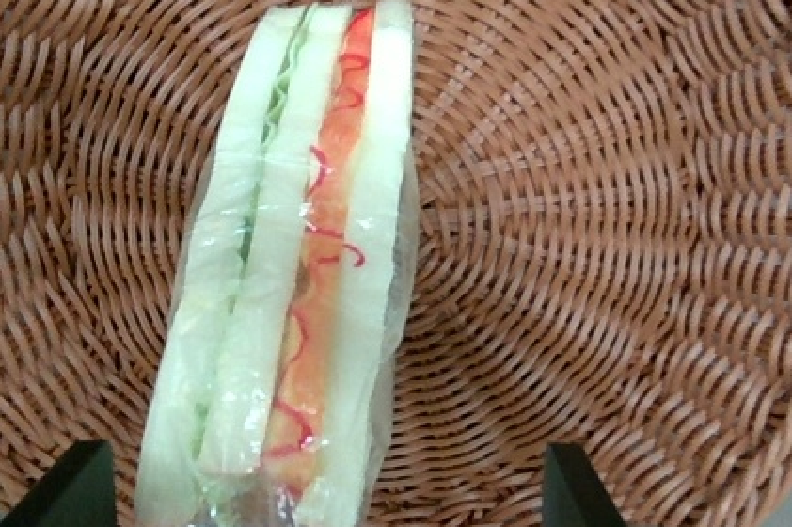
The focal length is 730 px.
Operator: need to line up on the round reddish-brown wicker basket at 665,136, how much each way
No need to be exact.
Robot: 11 cm right and 7 cm up.
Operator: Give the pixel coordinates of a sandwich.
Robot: 290,324
